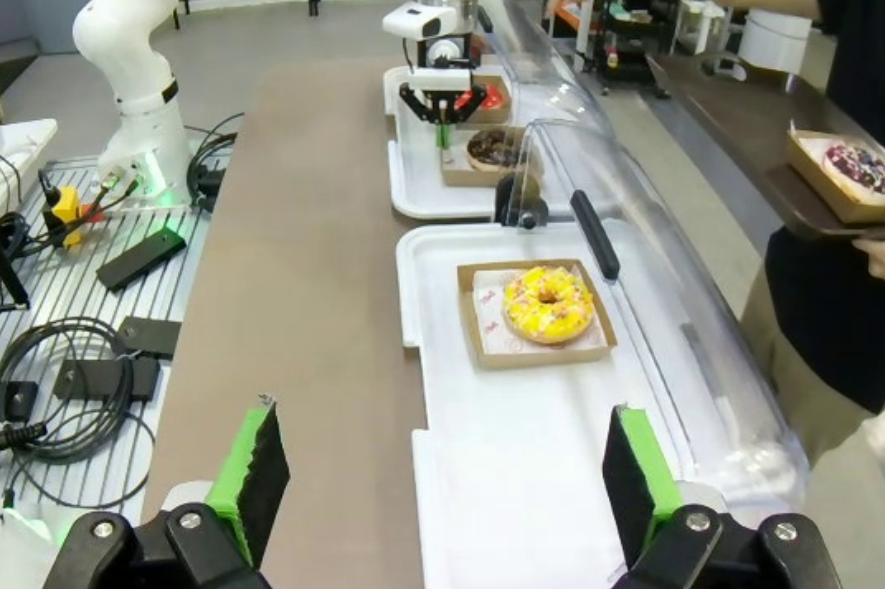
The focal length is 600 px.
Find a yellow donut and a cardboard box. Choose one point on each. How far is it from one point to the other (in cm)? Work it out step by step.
Yellow donut: pixel (550, 310), depth: about 59.2 cm
Cardboard box: pixel (593, 343), depth: about 58.3 cm
Offset across the image: about 5.5 cm
Depth offset = 59.2 - 58.3 = 0.9 cm
Distance = sqrt(offset across the image^2 + depth offset^2) = sqrt(5.5^2 + 0.9^2) = 5.6 cm
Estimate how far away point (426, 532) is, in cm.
42.7
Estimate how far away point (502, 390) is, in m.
0.554
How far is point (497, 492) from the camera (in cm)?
47.2
